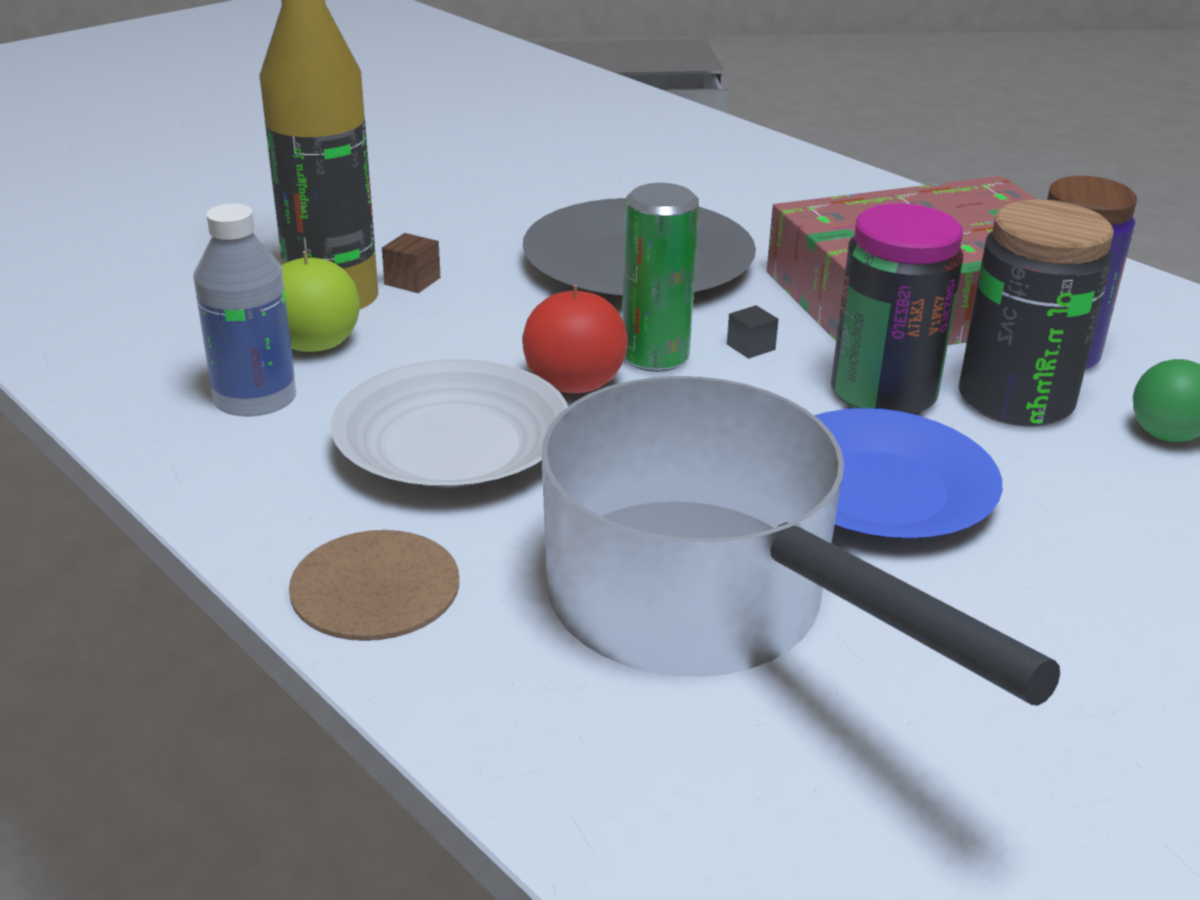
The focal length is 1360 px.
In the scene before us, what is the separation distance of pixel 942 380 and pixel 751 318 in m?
0.152

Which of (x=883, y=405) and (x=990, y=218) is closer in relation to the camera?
(x=883, y=405)

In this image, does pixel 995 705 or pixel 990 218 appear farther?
pixel 990 218

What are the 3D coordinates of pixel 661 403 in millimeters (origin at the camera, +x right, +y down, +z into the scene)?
(38, -29, 846)

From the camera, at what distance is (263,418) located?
0.969 meters

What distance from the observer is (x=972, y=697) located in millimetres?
743

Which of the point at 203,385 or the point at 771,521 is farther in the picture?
the point at 203,385

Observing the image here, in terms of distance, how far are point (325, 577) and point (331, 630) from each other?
4.9 cm

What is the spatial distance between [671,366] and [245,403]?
0.314 metres

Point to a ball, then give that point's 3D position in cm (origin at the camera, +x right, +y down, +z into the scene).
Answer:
(1169, 400), at (38.9, -3.4, 93.1)

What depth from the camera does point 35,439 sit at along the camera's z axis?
3.217 ft

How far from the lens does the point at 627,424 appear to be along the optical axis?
846 millimetres

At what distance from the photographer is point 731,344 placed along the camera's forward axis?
3.500 feet

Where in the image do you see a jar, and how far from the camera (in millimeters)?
(897, 307), 931 millimeters

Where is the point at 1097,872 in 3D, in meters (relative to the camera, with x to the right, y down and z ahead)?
(0.235, 0.200, 0.644)

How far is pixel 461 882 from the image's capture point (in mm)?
1610

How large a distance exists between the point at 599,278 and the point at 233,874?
2.965 feet

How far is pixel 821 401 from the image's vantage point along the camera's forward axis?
1002mm

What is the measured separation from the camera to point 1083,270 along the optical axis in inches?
35.76
